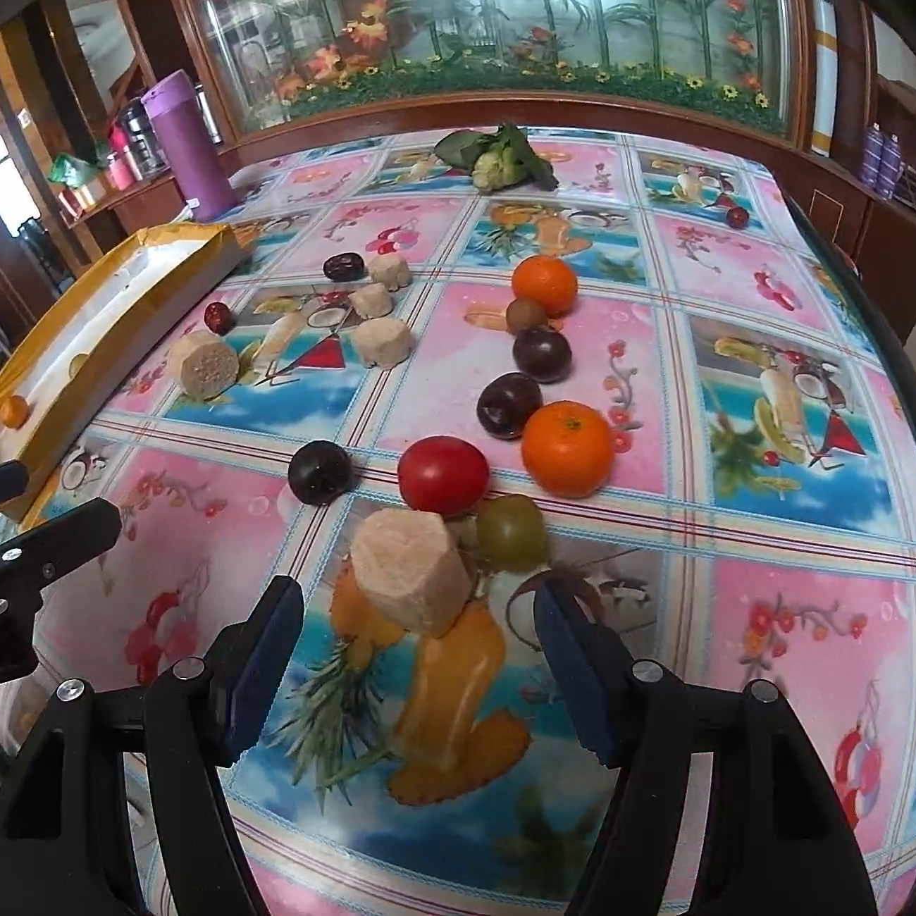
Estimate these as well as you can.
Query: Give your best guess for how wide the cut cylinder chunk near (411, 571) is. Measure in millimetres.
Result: 30 mm
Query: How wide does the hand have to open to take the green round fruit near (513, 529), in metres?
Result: 0.023 m
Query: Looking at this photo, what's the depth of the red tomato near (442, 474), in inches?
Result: 5.7 in
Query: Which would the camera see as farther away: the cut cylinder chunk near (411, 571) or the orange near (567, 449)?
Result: the orange
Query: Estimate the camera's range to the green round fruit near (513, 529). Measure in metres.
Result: 0.134 m
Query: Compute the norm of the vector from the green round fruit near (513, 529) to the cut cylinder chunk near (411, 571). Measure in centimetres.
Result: 3.7 cm
